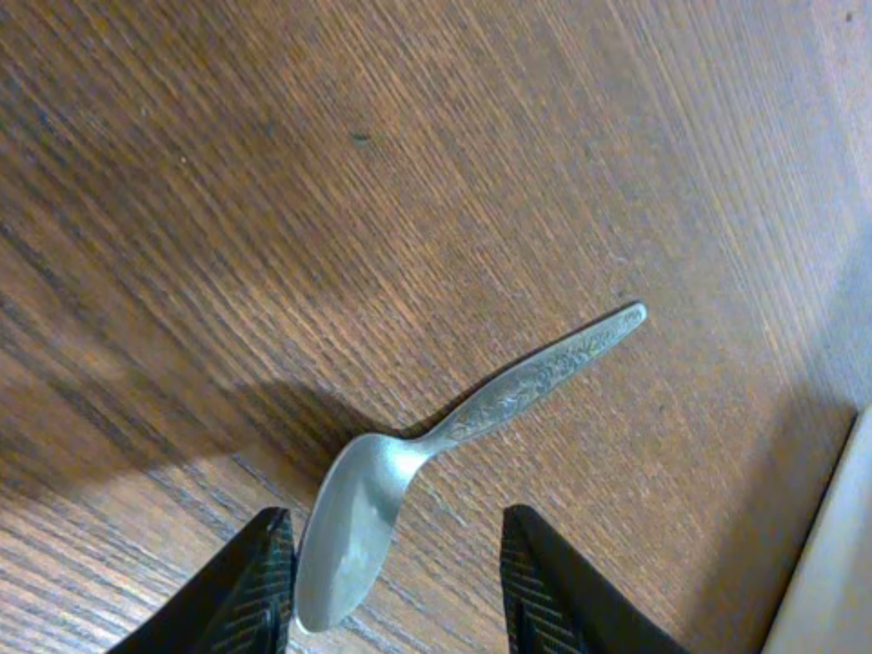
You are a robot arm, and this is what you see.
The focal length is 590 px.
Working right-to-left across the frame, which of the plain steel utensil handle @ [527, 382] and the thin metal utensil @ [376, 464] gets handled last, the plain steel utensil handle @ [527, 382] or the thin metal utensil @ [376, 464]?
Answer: The thin metal utensil
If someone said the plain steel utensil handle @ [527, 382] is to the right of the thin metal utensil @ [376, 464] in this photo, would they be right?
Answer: Yes
